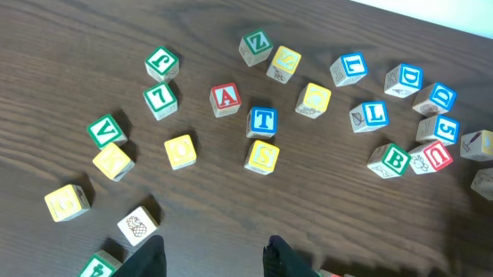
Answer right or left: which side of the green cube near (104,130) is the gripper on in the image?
right
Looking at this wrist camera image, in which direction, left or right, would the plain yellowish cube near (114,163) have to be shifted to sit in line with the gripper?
right
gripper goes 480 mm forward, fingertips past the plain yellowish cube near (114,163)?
Yes.
